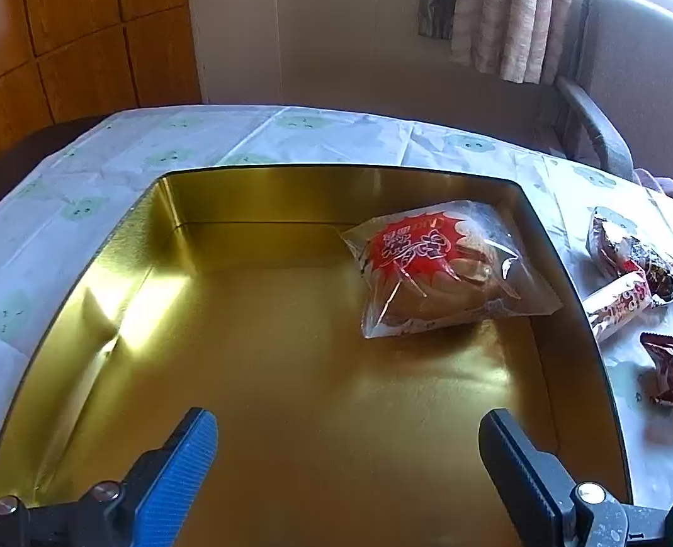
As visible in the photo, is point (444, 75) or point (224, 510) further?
point (444, 75)

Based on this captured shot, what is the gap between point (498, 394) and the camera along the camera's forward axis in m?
0.19

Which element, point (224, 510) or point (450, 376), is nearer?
point (224, 510)

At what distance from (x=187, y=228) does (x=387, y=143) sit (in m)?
0.24

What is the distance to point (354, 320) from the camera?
0.23m

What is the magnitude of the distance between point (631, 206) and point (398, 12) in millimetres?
1112

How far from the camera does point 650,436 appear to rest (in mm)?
164

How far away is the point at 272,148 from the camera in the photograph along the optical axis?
0.41 m

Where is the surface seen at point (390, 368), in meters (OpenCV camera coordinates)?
(0.030, 0.053, 0.209)

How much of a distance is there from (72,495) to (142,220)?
0.625 feet

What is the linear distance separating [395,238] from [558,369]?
0.12 meters

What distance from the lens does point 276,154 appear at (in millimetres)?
402

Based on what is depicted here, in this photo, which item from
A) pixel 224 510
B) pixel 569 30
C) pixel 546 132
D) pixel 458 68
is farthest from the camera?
pixel 458 68

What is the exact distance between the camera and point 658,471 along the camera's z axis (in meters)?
0.15

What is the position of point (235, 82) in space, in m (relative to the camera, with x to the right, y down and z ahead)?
(-0.440, -0.840, 1.507)

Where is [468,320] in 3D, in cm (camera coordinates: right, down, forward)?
(7.7, 2.7, 21.6)

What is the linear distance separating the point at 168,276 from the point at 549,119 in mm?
1304

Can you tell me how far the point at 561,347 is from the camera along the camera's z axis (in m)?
0.18

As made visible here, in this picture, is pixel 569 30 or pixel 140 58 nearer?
pixel 569 30

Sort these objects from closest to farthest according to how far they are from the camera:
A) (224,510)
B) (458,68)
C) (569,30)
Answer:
(224,510)
(569,30)
(458,68)

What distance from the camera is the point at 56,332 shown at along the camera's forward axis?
0.568 feet

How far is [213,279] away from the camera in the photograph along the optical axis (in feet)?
0.87

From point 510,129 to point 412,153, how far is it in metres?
1.06
